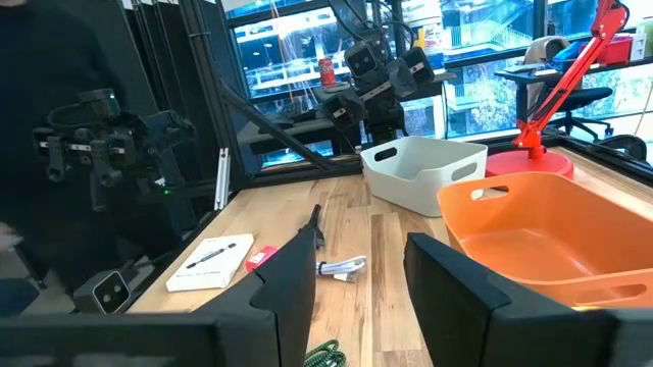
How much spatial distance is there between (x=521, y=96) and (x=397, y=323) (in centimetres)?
277.2

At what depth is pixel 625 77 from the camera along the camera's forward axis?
121.36 inches

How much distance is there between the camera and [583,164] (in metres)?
0.59

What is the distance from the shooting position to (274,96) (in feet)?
12.26

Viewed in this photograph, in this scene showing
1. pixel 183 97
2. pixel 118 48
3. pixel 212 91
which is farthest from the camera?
pixel 183 97

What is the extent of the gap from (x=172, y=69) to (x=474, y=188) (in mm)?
2693

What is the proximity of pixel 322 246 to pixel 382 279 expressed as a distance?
0.12 meters

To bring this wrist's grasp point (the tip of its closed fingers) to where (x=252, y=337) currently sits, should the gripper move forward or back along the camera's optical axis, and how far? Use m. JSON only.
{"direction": "back", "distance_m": 0.063}

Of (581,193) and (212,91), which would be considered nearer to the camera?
(581,193)

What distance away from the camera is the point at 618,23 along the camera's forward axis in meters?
0.54

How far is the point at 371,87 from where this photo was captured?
56.6 centimetres

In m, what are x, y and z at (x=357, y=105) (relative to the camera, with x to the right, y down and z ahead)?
(0.041, -0.135, 0.564)

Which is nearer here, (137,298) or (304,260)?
(304,260)

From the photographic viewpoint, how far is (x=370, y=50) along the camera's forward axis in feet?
1.82

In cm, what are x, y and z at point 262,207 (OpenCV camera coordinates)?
(-14.5, 4.6, 67.9)

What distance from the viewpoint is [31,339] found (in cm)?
3.5

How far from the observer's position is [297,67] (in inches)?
141.48

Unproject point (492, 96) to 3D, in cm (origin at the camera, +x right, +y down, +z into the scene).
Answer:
(164.8, -92.3, 342.4)

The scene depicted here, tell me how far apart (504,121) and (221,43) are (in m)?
2.93

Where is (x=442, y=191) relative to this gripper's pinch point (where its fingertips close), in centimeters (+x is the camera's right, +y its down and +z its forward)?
(12.3, -1.1, 29.9)

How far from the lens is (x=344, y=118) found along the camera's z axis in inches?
23.02

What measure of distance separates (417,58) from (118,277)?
54.1cm

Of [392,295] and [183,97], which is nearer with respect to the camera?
[392,295]

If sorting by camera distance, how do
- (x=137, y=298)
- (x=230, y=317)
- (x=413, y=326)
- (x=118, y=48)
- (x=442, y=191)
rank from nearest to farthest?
(x=230, y=317)
(x=413, y=326)
(x=442, y=191)
(x=137, y=298)
(x=118, y=48)

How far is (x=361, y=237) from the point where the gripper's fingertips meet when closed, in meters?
0.39

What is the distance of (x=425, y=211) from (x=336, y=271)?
0.614 ft

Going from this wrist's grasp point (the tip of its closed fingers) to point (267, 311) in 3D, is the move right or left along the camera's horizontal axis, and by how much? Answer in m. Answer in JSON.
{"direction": "left", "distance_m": 0.022}
